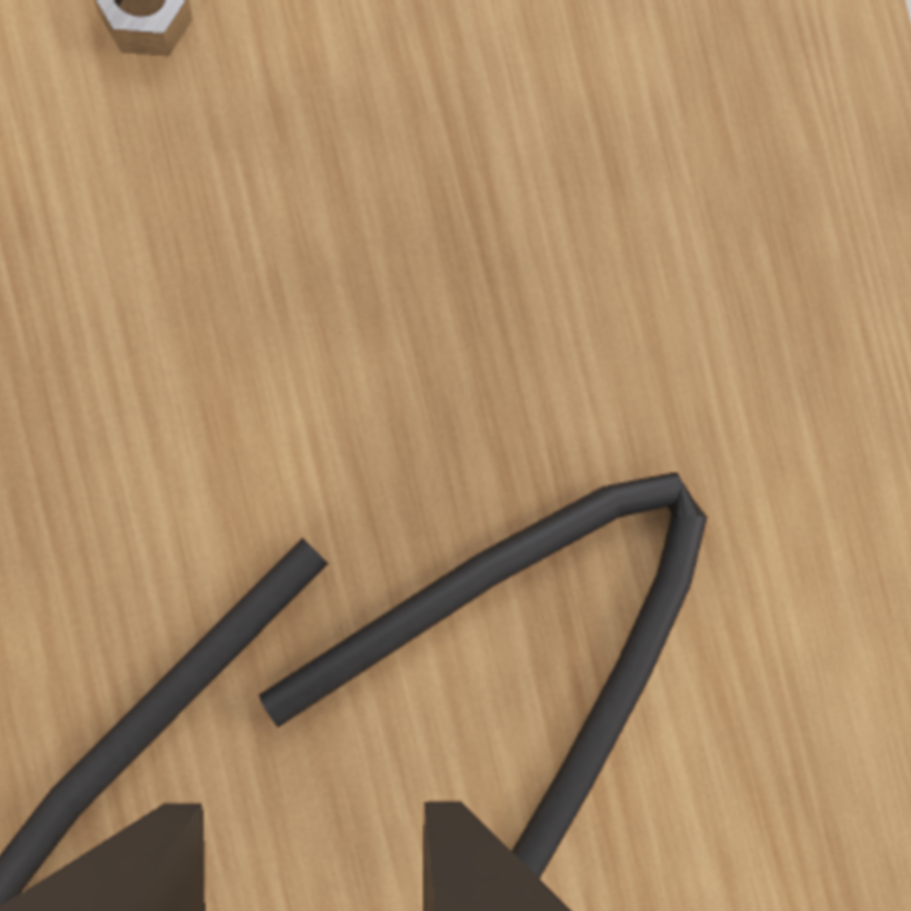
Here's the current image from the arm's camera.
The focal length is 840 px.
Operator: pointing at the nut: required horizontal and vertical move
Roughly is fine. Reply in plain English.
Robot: Adjust 0.03 m left and 0.12 m up.
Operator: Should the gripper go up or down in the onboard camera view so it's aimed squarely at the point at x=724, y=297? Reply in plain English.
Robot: Up, as the camera sees it.
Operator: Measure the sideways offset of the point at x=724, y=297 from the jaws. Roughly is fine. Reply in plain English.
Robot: Estimate: 0.07 m right.
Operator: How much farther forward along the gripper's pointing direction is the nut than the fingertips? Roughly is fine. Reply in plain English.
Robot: 0.03 m forward.
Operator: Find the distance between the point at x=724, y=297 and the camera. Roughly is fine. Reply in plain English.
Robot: 0.15 m from the camera.
